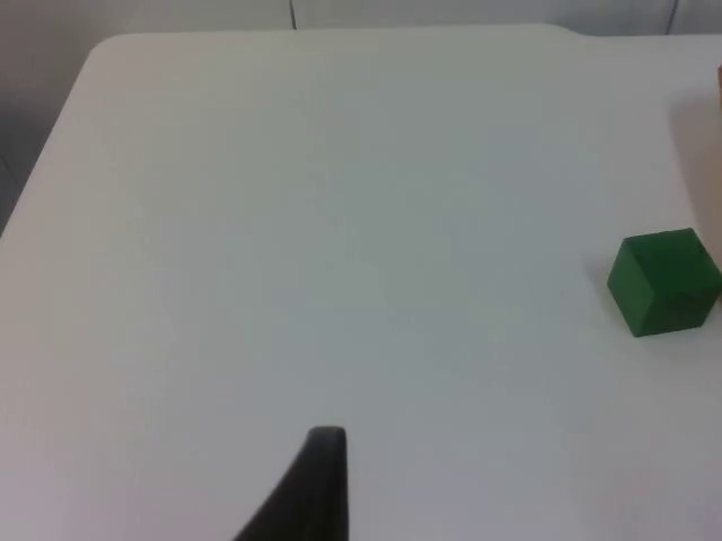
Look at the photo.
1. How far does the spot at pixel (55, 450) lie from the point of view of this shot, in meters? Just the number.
0.434
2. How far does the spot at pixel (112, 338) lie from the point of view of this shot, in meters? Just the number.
0.488
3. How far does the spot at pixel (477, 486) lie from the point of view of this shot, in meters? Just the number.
0.411
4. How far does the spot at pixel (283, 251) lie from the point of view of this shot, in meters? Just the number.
0.539
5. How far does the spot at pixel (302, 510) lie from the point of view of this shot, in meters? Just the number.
0.086
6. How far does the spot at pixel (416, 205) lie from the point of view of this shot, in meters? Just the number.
0.568
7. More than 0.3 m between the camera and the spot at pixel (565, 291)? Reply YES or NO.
YES
